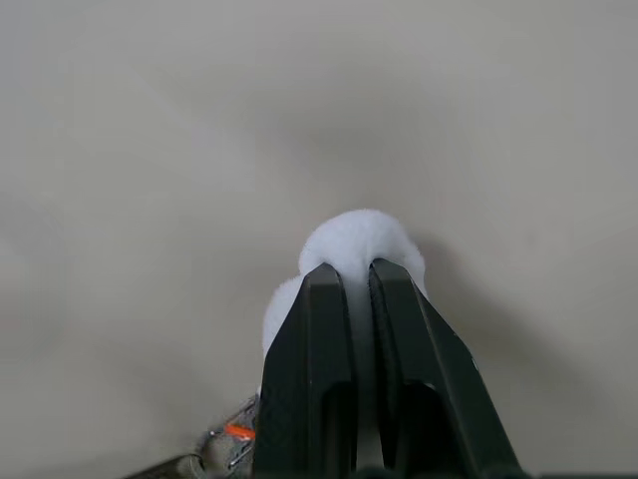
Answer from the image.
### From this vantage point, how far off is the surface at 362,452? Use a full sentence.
The z-distance from the camera to the surface at 362,452 is 73 mm.

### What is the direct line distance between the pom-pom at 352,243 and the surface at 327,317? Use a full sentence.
In the real scene, the pom-pom at 352,243 and the surface at 327,317 are separated by 25 mm, point to point.

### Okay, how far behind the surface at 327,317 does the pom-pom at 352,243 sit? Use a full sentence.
The depth of the pom-pom at 352,243 exceeds that of the surface at 327,317 by 21 mm.

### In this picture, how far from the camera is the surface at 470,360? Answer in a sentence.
The distance from the camera to the surface at 470,360 comes out to 65 mm.

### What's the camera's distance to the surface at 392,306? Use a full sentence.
In this image, the depth of the surface at 392,306 is roughly 70 mm.

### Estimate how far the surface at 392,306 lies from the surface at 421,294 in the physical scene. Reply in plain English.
Straight-line distance, the surface at 421,294 to the surface at 392,306: 8 mm.

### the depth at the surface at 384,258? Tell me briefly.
The depth at the surface at 384,258 is 88 mm.

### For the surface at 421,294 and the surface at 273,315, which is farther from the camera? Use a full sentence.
Of the pair the surface at 421,294 and the surface at 273,315, the one farther out is the surface at 273,315.

